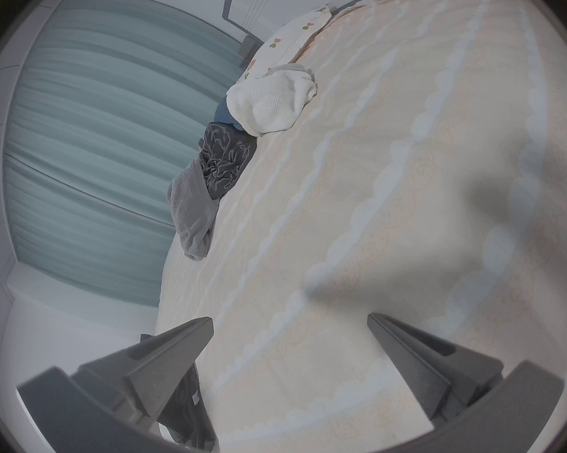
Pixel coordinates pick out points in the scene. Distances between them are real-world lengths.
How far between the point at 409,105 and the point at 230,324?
0.295m

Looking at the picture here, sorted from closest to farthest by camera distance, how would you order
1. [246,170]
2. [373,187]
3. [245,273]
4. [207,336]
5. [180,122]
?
[207,336]
[373,187]
[245,273]
[246,170]
[180,122]

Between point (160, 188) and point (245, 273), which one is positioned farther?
point (160, 188)

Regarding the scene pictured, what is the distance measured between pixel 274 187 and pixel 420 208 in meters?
0.168

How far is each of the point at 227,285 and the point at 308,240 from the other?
6.04 inches

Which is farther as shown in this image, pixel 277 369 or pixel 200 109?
pixel 200 109

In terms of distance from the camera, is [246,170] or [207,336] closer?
[207,336]

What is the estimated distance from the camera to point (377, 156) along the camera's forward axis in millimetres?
114

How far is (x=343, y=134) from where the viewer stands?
0.149m

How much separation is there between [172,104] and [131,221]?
1.134 metres

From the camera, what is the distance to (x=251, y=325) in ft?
0.533

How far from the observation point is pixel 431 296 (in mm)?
64

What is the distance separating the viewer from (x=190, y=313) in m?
0.336

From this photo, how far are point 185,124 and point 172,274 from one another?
3.687 ft

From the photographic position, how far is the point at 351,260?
0.107m

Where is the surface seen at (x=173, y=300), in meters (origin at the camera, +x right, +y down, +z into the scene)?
(-0.424, 0.279, 0.550)

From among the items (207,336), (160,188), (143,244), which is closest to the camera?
(207,336)

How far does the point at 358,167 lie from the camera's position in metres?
0.125

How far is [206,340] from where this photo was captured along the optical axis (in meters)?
0.077

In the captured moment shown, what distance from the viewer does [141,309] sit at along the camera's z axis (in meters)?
1.900

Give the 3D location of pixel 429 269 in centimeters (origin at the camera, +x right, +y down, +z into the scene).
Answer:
(7.6, 2.2, 7.0)

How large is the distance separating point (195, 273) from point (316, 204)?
36.6cm

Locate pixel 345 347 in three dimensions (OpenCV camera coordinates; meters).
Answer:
(0.039, 0.075, 0.088)
